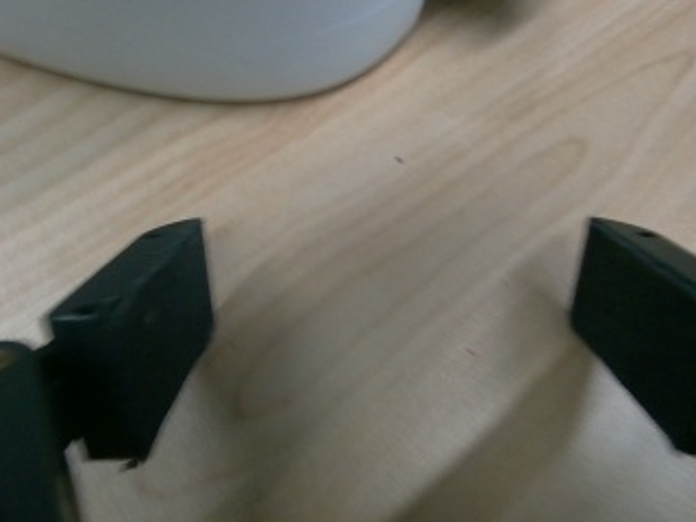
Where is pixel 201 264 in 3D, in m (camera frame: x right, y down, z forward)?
(-0.028, 0.001, 0.090)

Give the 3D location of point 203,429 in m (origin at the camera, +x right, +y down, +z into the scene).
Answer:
(-0.029, 0.034, 0.095)

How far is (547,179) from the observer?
0.382ft

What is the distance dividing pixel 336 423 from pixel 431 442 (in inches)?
0.76

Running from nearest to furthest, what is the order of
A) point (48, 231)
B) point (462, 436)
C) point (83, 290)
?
point (83, 290)
point (462, 436)
point (48, 231)

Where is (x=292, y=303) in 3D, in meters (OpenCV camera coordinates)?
(-0.012, 0.009, 0.105)

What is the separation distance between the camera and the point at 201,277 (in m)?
0.090

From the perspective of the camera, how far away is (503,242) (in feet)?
0.360

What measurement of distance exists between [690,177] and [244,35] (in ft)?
0.373

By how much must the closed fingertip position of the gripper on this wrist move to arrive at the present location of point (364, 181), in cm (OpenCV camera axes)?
(-0.4, -1.5, 1.0)

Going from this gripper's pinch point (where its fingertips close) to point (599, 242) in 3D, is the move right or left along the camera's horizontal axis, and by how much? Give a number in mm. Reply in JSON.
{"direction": "right", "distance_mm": 37}

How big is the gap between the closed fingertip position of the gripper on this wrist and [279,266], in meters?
0.024

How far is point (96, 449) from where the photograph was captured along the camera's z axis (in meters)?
0.069

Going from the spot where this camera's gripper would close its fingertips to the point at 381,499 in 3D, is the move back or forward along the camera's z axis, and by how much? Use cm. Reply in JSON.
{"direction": "back", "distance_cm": 1.9}

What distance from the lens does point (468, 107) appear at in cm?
12.6

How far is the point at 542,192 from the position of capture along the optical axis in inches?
4.53

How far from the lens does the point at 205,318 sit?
0.097 metres

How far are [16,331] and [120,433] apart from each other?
2.15 inches

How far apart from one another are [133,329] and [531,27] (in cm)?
13.5

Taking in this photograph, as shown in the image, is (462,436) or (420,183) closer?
(462,436)

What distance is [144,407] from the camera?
70 mm

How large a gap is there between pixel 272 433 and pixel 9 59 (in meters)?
0.129

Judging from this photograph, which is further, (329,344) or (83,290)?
(329,344)

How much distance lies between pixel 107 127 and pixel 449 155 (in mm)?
90

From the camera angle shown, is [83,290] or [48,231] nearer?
[83,290]

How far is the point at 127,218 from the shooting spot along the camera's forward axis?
11.4 centimetres

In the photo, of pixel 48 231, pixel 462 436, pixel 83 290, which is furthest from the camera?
pixel 48 231
